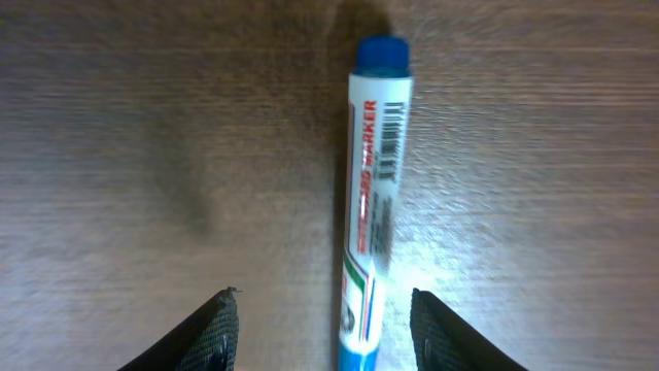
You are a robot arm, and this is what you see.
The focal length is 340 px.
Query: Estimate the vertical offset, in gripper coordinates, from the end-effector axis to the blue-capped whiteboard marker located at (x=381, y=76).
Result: Shift 6.1 cm up.
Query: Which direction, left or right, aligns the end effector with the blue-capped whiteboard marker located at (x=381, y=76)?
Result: Right, that's it.
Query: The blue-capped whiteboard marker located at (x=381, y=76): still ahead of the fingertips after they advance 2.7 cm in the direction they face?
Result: no
